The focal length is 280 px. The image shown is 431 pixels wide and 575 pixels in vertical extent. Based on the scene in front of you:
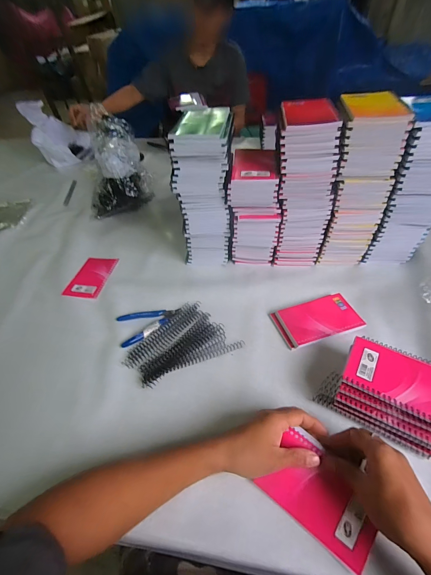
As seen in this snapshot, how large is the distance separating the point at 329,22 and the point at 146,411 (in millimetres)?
2153

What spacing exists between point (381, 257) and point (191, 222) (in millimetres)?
405

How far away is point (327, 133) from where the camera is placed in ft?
1.372

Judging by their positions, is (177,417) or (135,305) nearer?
(177,417)

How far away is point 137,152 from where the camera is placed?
35.94 inches

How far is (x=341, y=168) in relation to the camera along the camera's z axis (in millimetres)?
461

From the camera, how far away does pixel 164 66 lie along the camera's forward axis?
3.640 feet

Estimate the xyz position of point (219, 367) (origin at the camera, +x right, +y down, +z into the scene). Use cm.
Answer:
(0.6, 13.3, 46.1)

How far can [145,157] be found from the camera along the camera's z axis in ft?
3.466

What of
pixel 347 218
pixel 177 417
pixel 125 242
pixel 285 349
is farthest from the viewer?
pixel 125 242

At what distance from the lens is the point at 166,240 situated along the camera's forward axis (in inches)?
28.62

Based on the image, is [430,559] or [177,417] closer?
[430,559]

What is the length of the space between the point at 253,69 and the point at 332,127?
1.676 meters

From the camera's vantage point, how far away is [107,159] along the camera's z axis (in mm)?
770

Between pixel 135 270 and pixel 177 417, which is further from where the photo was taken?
pixel 135 270

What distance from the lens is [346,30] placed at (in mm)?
1601

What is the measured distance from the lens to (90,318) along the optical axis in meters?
0.539

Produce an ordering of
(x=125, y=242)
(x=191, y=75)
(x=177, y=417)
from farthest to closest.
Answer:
1. (x=191, y=75)
2. (x=125, y=242)
3. (x=177, y=417)

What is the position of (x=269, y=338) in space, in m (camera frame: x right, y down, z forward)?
(0.095, 0.089, 0.488)

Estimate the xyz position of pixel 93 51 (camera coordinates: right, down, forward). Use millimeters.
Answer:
(-859, -1661, 1956)

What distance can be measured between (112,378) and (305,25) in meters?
2.075

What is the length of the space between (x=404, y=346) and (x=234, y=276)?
33.2cm

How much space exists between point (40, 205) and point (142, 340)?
658 millimetres
